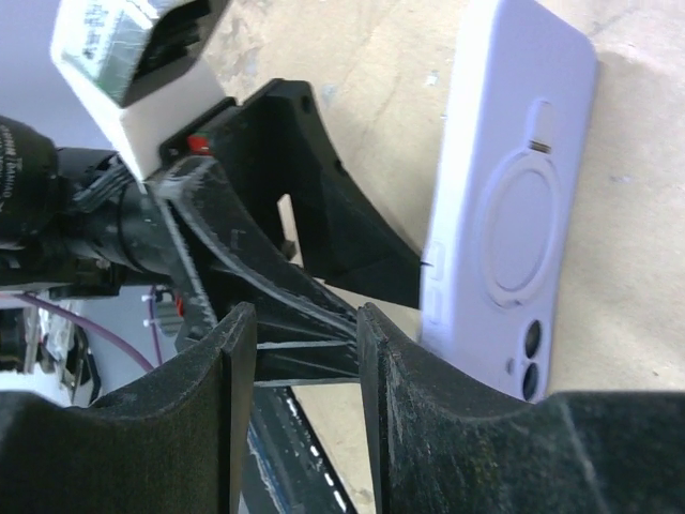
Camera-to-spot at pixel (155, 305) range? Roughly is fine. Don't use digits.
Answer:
Fifty-one centimetres
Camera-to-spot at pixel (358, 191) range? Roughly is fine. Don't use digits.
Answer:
Twenty-one centimetres
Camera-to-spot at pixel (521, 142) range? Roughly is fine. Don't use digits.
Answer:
Sixteen centimetres
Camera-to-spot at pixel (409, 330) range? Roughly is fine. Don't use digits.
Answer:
Twenty-six centimetres
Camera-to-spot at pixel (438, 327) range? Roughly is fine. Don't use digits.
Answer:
Fifteen centimetres
